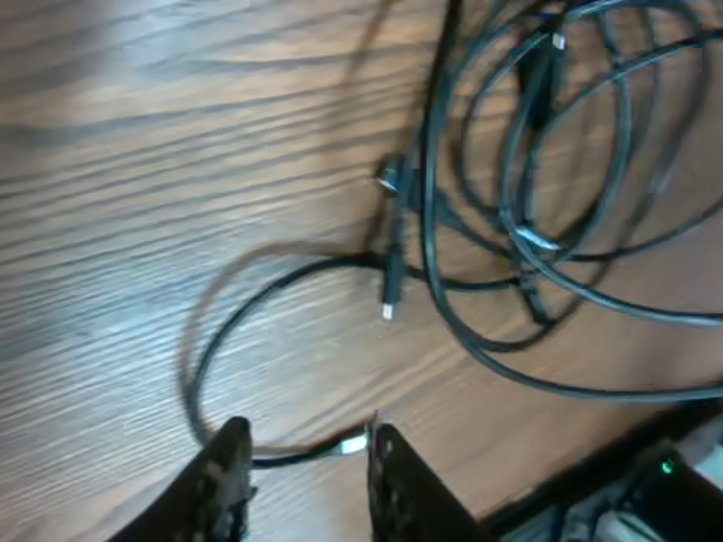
Should someone behind the camera, looking the same way, grab the green light @ [666, 468] with their left or right hand to avoid reaching across their body?
=> Right.
If the robot clears objects from right to left in the image, which does it pick first, the silver-tipped plug @ [353, 443] or the green light @ [666, 468]?
=> The green light.
